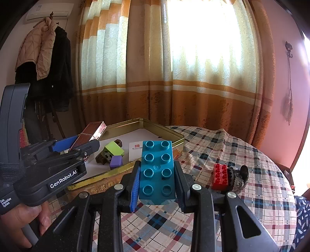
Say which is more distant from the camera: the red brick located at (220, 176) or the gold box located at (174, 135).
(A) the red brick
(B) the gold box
(B)
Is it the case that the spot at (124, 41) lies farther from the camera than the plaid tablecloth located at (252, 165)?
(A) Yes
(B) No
(A)
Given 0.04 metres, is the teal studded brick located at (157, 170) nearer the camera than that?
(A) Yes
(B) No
(B)
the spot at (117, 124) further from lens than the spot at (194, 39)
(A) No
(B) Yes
(A)
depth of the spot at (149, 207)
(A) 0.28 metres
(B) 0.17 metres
(B)
